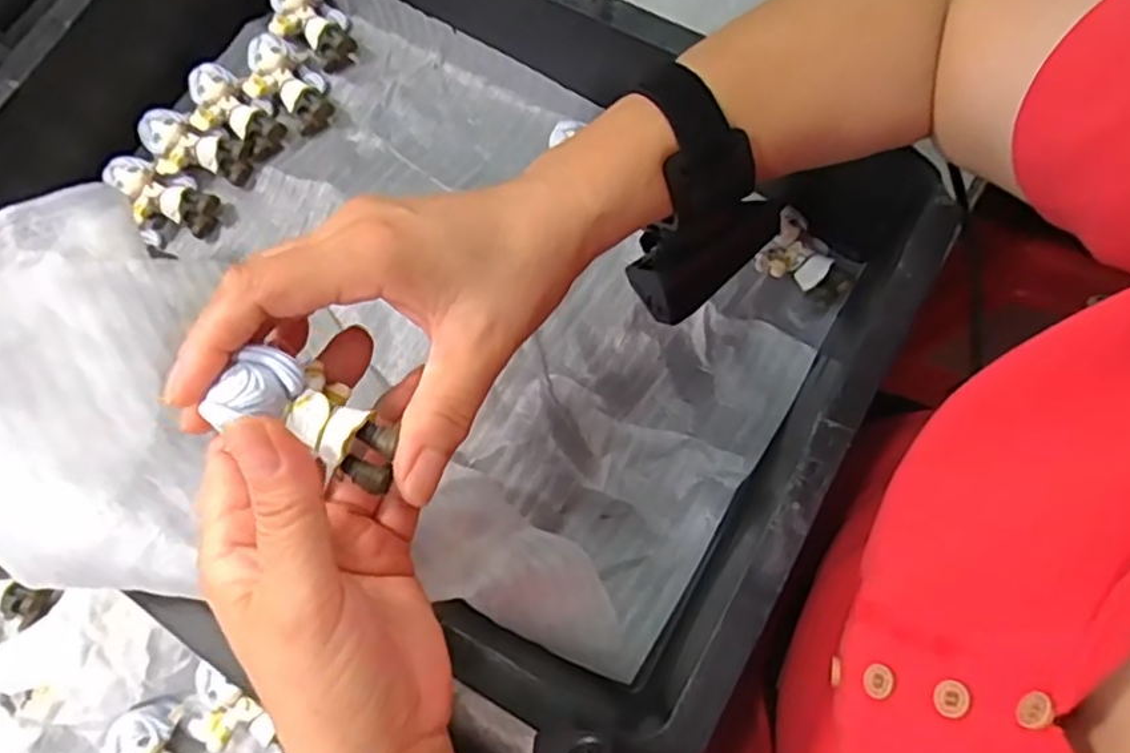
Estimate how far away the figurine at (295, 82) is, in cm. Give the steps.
Edges: (247, 48), (333, 115)
Physical size ≈ 6.7 cm
Apparent size = √((333 - 247)² + (115 - 48)²) = 109 px
Focal length ≈ 740 px
Depth = focal length × physical size / apparent size = 740 × 6.7 / 109 = 45.5 cm
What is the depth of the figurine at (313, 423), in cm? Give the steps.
Edges: (203, 398), (391, 476)
Physical size ≈ 6.6 cm
Apparent size = √((391 - 203)² + (476 - 398)²) = 204 px
Depth = focal length × physical size / apparent size = 740 × 6.6 / 204 = 23.9 cm
